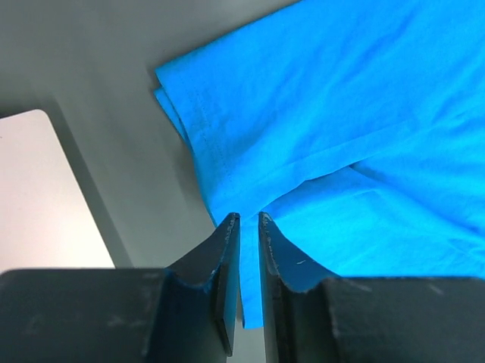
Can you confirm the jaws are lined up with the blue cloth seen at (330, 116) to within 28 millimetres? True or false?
False.

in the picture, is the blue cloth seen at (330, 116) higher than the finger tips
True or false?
True.

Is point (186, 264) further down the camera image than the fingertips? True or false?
True.

